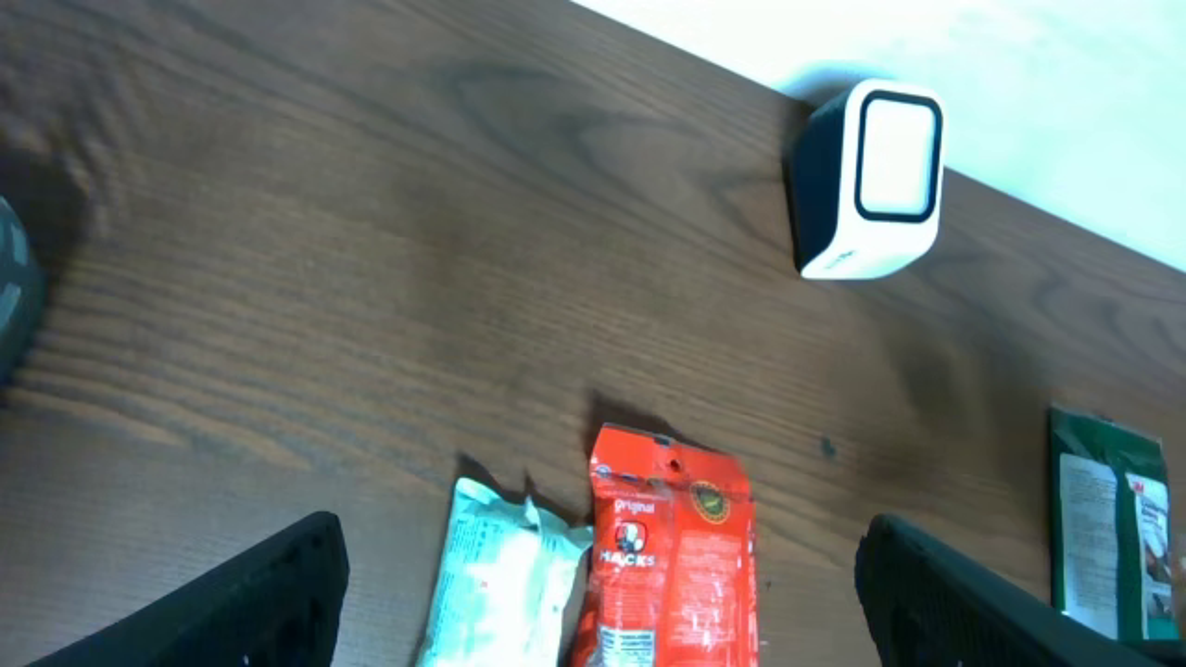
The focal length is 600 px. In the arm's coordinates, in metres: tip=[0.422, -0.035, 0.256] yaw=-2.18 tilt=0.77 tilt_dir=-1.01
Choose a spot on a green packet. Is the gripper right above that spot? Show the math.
Green packet: pixel (512, 545)
Going straight down, the gripper lands at: (428, 500)
Error right in the image: about 0.041 m
Error up in the image: about -0.022 m
Image right, in the arm's axes = (cos(yaw), sin(yaw)) = (cos(-2.18), sin(-2.18)) = (-0.572, -0.820)
Image up, in the arm's axes = (-sin(yaw), cos(yaw)) = (0.820, -0.572)
Move = error right * image right + error up * image up = 0.041 * (-0.572, -0.820) + (-0.022) * (0.820, -0.572) = (-0.041, -0.021) m
Goal = tip + move = (0.422, -0.035) + (-0.041, -0.021) = (0.381, -0.056) m
Length of the move = sqrt((-0.041)^2 + (-0.021)^2) = 0.046 m
Lined up (within 0.02 m)? 0.046 >= 0.02, so no
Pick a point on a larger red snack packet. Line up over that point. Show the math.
Larger red snack packet: pixel (669, 614)
Going straight down, the gripper lands at: (428, 500)
Error right in the image: about 0.130 m
Error up in the image: about -0.060 m
Image right, in the arm's axes = (cos(yaw), sin(yaw)) = (cos(-2.18), sin(-2.18)) = (-0.572, -0.820)
Image up, in the arm's axes = (-sin(yaw), cos(yaw)) = (0.820, -0.572)
Move = error right * image right + error up * image up = 0.130 * (-0.572, -0.820) + (-0.060) * (0.820, -0.572) = (-0.124, -0.072) m
Goal = tip + move = (0.422, -0.035) + (-0.124, -0.072) = (0.298, -0.107) m
Length of the move = sqrt((-0.124)^2 + (-0.072)^2) = 0.143 m
Lined up before the move (within 0.02 m)? 0.143 >= 0.02, so no
